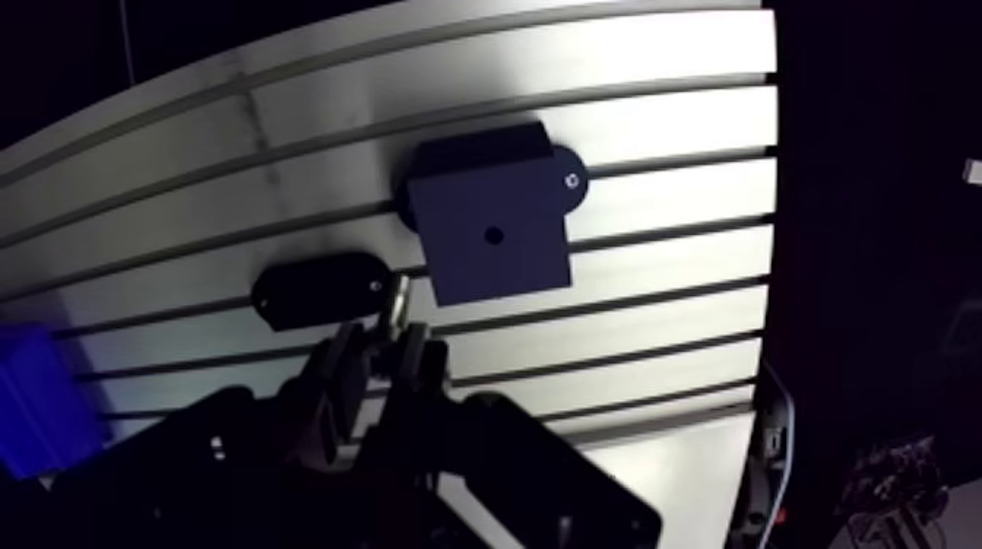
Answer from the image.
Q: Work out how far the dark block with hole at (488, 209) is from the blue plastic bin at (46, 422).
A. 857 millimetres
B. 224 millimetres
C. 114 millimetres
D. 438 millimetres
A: D
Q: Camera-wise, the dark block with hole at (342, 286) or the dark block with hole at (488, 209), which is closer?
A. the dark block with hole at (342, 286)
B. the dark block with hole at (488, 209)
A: B
